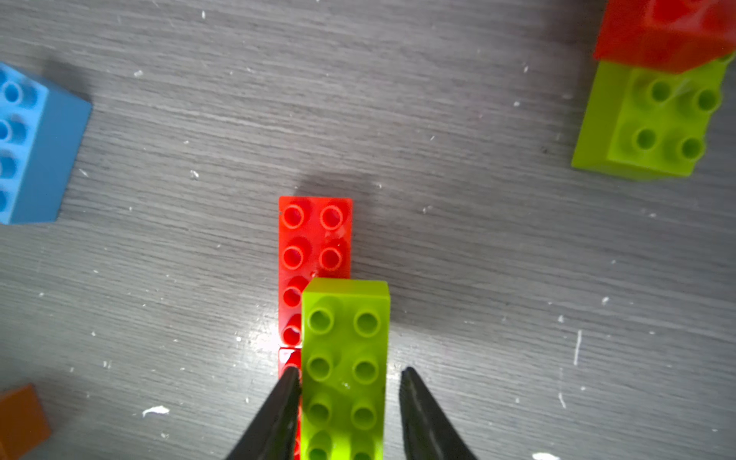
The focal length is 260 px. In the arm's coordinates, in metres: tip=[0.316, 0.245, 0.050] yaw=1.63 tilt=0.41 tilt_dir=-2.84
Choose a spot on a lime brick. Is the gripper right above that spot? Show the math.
Lime brick: at (344, 358)
Going straight down, the gripper lands at: (356, 378)
Error right in the picture ≈ -0.003 m
Error up in the picture ≈ 0.015 m
Picture right, in the arm's axes = (cos(yaw), sin(yaw)) = (cos(1.63), sin(1.63)) = (-0.059, 0.998)
Picture up, in the arm's axes = (-sin(yaw), cos(yaw)) = (-0.998, -0.059)
Move = error right · picture right + error up · picture up = -0.003 · (-0.059, 0.998) + 0.015 · (-0.998, -0.059) = (-0.015, -0.004) m
Goal = tip + move = (0.316, 0.245) + (-0.015, -0.004) = (0.301, 0.241) m
Length of the move = √((-0.015)² + (-0.004)²) = 0.016 m
Lined up (within 0.02 m)? 0.016 < 0.02, so yes
